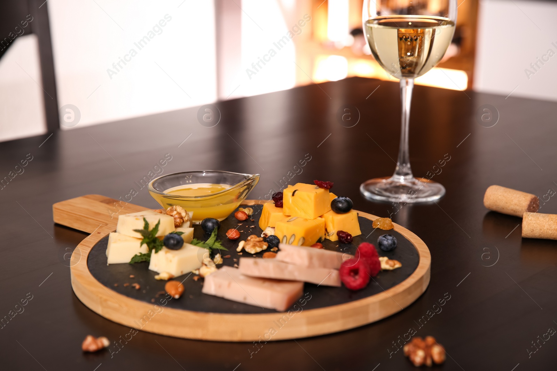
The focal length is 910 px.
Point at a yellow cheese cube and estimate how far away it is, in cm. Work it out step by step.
Location: (300, 231)
Edges: (274, 232), (324, 230)
Apparent span = √((324 − 274)² + (232 − 230)²) = 50 px
Real span ≈ 3.5 cm
Depth = focal length × real span ÷ apparent span = 910 × 3.5 ÷ 50 = 63.7 cm
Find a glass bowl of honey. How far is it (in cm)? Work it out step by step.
Location: (203, 191)
Edges: (149, 191), (250, 191)
Apparent span = 250 − 149 = 101 px
Real span ≈ 8.0 cm
Depth = focal length × real span ÷ apparent span = 910 × 8.0 ÷ 101 = 72.1 cm
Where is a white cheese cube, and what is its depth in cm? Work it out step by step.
Location: (178, 259)
Edges: (149, 265), (208, 255)
Apparent span = √((208 − 149)² + (265 − 255)²) = 60 px
Real span ≈ 4.0 cm
Depth = focal length × real span ÷ apparent span = 910 × 4.0 ÷ 60 = 60.7 cm
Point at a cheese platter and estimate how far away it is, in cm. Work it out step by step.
Location: (242, 268)
Edges: (72, 263), (429, 274)
Apparent span = √((429 − 72)² + (274 − 263)²) = 357 px
Real span ≈ 23.0 cm
Depth = focal length × real span ÷ apparent span = 910 × 23.0 ÷ 357 = 58.6 cm
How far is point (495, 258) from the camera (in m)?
0.66
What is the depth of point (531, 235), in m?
0.69
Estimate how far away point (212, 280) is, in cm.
56.6
